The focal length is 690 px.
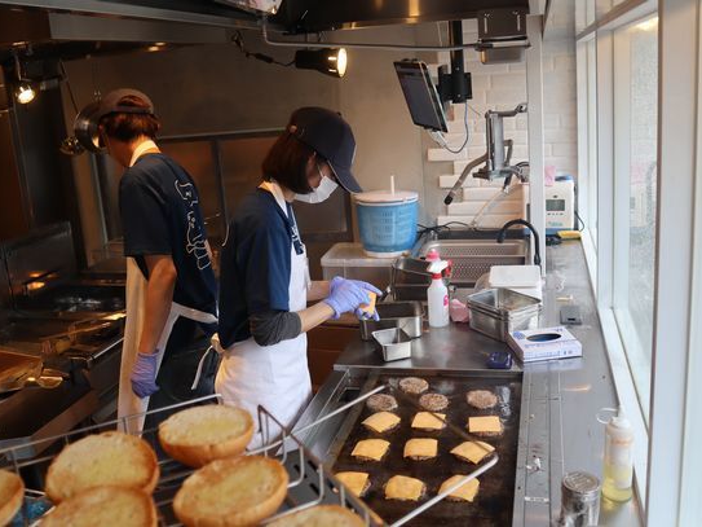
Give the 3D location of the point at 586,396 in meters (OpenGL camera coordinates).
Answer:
(0.66, -0.37, -1.97)

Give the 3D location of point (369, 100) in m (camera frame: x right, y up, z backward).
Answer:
(0.10, 0.94, -4.00)

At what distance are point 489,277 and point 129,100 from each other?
1.51 meters

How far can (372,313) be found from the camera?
237cm

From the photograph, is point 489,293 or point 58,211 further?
point 58,211

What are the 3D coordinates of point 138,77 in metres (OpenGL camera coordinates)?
(-1.34, 1.18, -4.35)

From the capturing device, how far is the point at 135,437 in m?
1.02

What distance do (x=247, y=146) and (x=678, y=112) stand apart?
131 inches

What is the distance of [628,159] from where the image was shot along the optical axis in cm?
278

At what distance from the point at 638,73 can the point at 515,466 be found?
5.15 feet

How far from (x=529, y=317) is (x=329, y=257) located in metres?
1.52

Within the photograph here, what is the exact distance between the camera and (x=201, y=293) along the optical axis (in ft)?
8.46

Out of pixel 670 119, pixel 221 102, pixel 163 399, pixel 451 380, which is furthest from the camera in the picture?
pixel 221 102

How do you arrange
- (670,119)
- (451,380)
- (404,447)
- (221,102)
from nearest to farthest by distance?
(670,119), (404,447), (451,380), (221,102)

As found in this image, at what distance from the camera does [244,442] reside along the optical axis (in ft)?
3.23

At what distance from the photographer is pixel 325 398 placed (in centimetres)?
205

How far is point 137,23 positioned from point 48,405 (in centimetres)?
159

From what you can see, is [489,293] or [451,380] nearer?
[451,380]

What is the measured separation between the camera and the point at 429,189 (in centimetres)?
405

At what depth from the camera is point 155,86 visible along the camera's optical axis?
4.33m

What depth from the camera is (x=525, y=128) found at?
3954 millimetres

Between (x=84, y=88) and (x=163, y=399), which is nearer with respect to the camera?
(x=163, y=399)

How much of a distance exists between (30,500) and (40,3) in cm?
95
